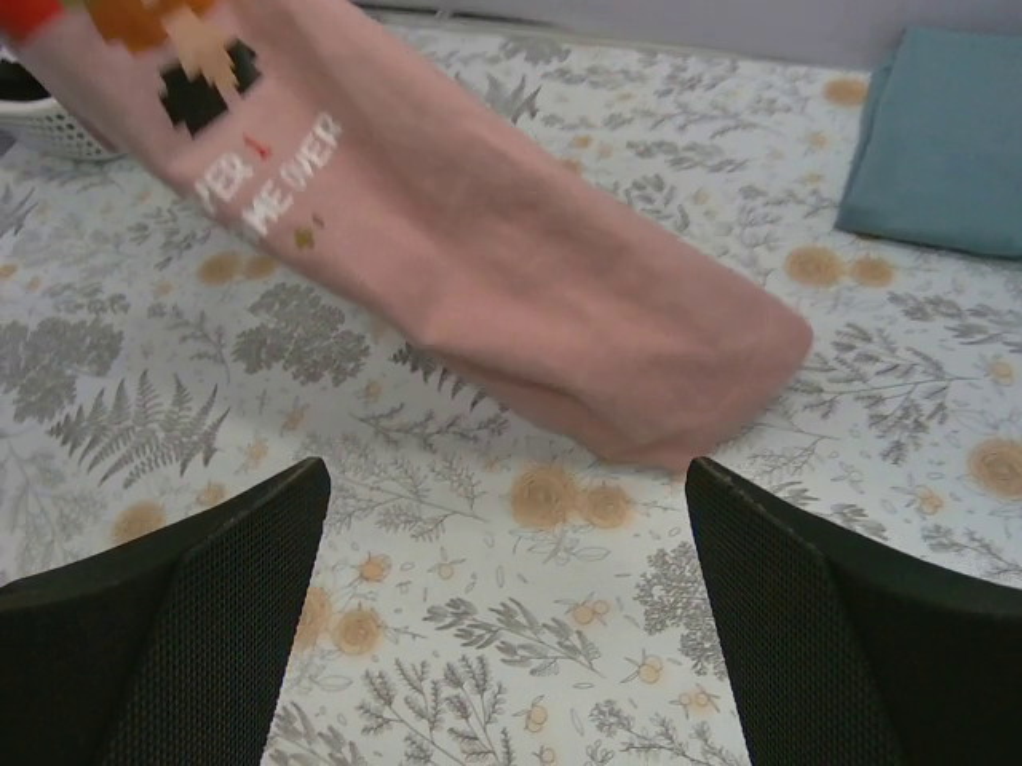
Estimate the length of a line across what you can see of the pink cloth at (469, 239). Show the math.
Real size: about 37.2 cm
Edges: (172, 34), (740, 427)
Size in the image = sqrt((740 - 172)^2 + (427 - 34)^2) = 691 px
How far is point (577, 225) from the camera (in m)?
0.316
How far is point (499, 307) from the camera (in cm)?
33.4
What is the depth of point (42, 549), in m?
0.446
